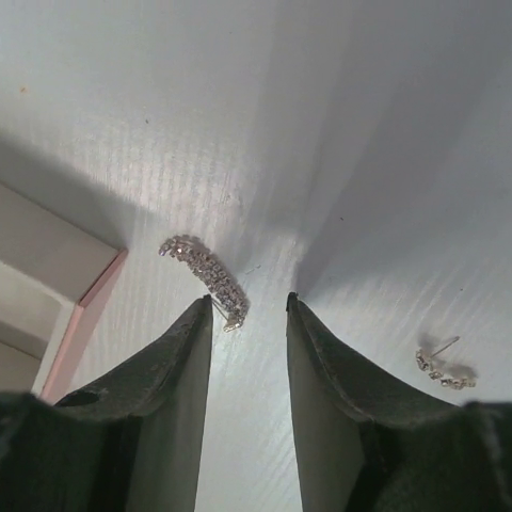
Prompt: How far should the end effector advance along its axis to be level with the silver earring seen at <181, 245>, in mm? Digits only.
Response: 15

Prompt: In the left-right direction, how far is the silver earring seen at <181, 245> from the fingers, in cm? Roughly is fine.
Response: 2 to the left

